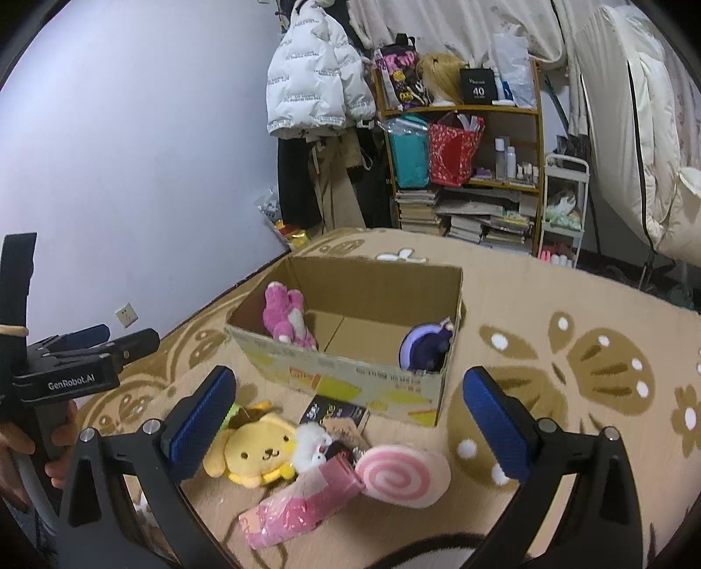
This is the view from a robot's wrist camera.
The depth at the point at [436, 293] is 31.7 centimetres.
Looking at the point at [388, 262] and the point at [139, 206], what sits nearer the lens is the point at [388, 262].
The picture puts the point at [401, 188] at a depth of 117.8 centimetres.
